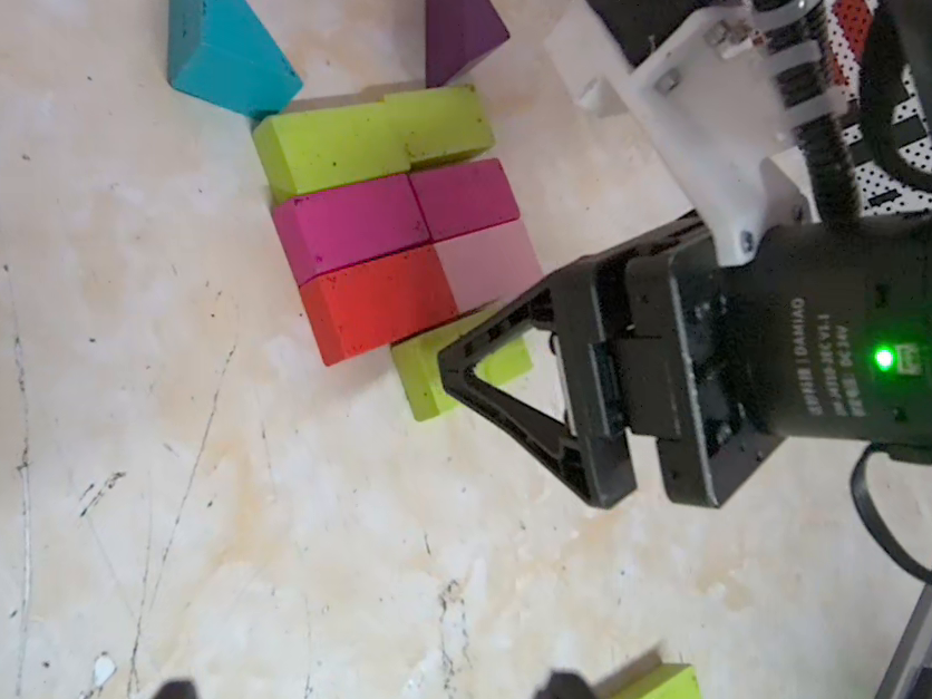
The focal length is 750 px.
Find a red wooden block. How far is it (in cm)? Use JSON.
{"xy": [374, 303], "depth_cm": 27.9}
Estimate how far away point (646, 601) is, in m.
0.341
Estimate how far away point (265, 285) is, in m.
0.272
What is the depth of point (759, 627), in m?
0.388
